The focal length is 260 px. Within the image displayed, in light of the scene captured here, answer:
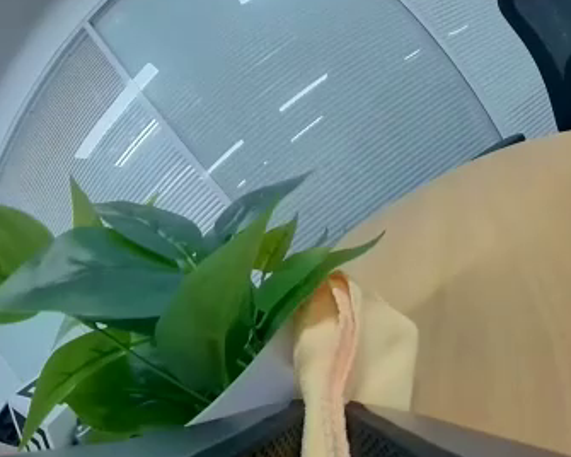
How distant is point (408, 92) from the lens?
3.092 ft

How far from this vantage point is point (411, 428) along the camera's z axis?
6.3 centimetres

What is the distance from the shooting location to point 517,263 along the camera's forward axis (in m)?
0.17

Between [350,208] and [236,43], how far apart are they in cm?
83.5

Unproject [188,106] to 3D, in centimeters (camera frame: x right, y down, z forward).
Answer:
(-40.4, -50.6, 103.6)

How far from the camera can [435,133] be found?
3.094 ft

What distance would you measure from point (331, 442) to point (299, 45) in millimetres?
1220

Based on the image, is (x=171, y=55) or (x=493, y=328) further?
(x=171, y=55)

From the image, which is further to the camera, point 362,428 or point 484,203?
point 484,203

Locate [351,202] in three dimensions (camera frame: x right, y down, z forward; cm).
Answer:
(25.9, -10.9, 100.2)

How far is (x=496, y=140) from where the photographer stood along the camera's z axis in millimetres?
911

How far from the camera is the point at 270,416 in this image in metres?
0.09

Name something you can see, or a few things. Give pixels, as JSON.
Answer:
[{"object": "orange cloth", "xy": [331, 350]}]

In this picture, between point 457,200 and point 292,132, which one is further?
point 292,132

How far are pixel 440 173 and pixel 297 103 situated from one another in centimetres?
64.0

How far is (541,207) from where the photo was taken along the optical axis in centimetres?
19.5

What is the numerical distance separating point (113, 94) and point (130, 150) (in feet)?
0.98

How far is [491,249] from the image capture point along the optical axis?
0.691 feet
